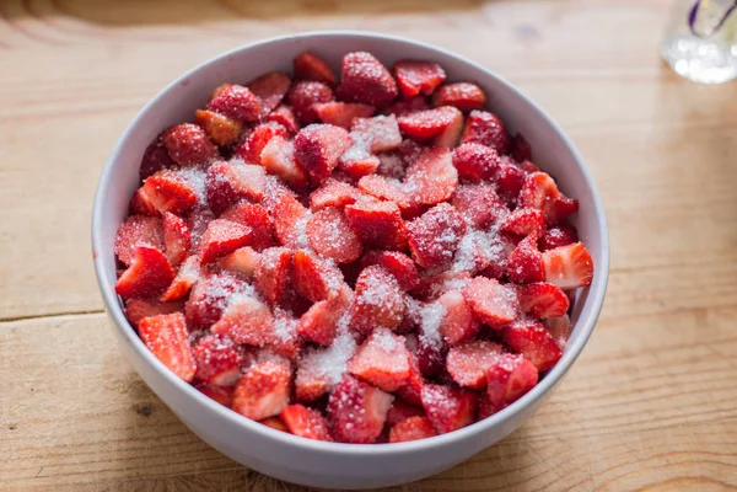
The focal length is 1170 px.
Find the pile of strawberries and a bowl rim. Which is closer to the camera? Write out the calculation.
Pile of strawberries: at (351, 251), depth ≈ 57.3 cm
Bowl rim: at (342, 447), depth ≈ 49.9 cm
Comparison: 49.9 < 57.3
Closer to the camera: bowl rim
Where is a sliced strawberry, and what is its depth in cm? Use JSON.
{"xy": [358, 411], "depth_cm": 52.0}
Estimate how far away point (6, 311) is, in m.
0.637
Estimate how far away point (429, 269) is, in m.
0.579
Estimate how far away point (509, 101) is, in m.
0.649
